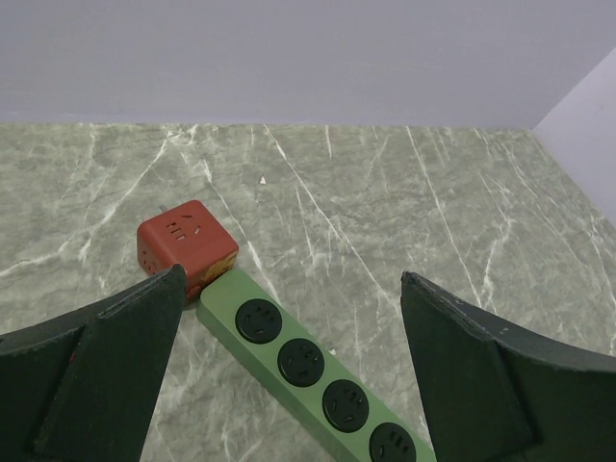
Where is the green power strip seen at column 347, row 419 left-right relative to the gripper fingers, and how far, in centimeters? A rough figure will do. right 4
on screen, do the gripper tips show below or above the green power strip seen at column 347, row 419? above
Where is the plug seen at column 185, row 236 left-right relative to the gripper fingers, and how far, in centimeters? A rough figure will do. left 9
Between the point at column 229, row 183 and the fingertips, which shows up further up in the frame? the point at column 229, row 183
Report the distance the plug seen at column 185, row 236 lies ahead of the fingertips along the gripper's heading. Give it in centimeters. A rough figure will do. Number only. 9
